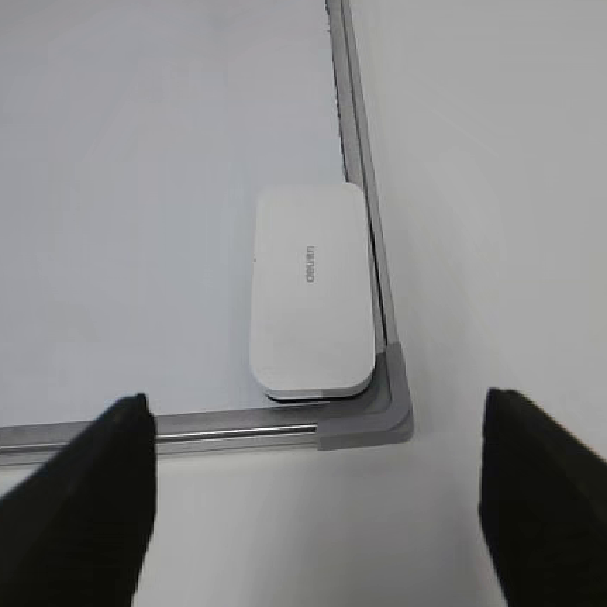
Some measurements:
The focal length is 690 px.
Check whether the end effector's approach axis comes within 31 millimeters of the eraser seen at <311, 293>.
Nope
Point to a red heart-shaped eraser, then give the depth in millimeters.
No red heart-shaped eraser in this image
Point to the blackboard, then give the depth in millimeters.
<149, 221>, 416 millimeters
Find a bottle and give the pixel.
No bottle visible
